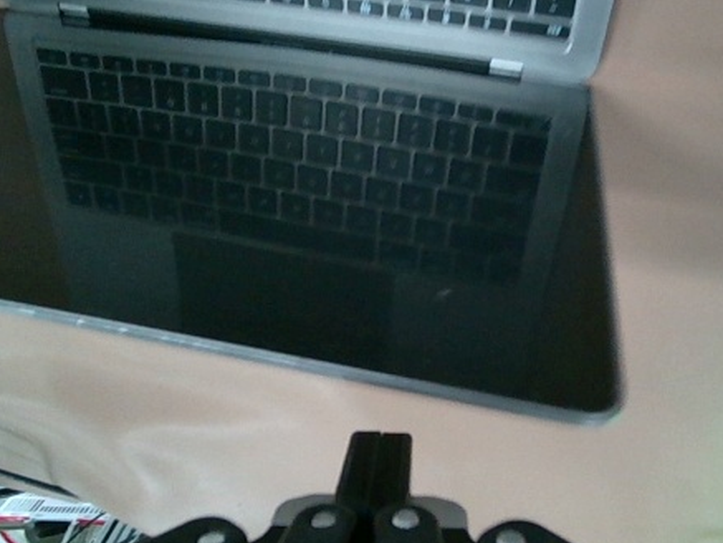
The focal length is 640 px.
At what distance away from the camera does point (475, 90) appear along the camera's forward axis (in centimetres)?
27.6

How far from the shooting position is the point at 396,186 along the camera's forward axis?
0.682 ft

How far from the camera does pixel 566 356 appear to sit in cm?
14.7

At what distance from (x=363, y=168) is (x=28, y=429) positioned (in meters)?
0.532

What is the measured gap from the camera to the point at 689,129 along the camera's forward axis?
0.290 meters

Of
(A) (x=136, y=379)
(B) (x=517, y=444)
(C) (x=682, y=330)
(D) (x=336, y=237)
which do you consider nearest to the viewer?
(D) (x=336, y=237)

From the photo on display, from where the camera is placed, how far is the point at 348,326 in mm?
155

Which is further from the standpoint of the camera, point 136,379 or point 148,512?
point 148,512

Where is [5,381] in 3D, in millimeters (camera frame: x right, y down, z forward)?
(-300, 92, 578)

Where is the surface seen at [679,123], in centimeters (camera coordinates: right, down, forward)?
(15.2, -7.1, 28.9)

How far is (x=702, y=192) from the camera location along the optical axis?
0.308 m

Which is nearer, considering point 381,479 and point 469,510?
point 381,479

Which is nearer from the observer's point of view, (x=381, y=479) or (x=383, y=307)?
(x=381, y=479)

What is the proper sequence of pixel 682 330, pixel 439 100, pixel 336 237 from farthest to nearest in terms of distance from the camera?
pixel 682 330, pixel 439 100, pixel 336 237

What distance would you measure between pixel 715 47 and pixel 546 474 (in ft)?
1.104

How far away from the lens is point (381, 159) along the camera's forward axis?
0.222 metres

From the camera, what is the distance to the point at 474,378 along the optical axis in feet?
0.465

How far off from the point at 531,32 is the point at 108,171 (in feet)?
0.608

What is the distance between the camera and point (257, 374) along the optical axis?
491mm

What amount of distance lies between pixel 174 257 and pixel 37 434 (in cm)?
53.2

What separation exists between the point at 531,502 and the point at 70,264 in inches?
17.45

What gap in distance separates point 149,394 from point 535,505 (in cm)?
32.4

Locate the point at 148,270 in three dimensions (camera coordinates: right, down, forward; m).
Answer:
(-0.054, 0.000, 0.170)
